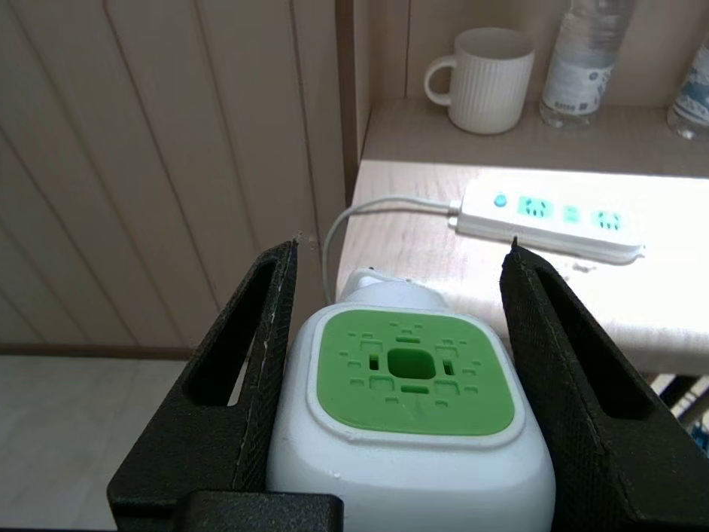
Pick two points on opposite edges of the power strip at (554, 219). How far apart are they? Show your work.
Physical size: about 15.8 cm
Edges: (462, 201), (638, 236)
Size in pixels = sqrt((638 - 462)^2 + (236 - 201)^2) = 179 px
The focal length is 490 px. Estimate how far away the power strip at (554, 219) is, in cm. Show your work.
Depth = focal length * physical size / size in pixels = 490 * 15.8 / 179 = 43.3 cm
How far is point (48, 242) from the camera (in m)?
0.948
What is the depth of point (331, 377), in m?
0.087
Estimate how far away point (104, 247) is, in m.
0.947
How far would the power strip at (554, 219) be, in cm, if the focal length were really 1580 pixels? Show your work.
Depth = focal length * physical size / size in pixels = 1580 * 15.8 / 179 = 139.5 cm
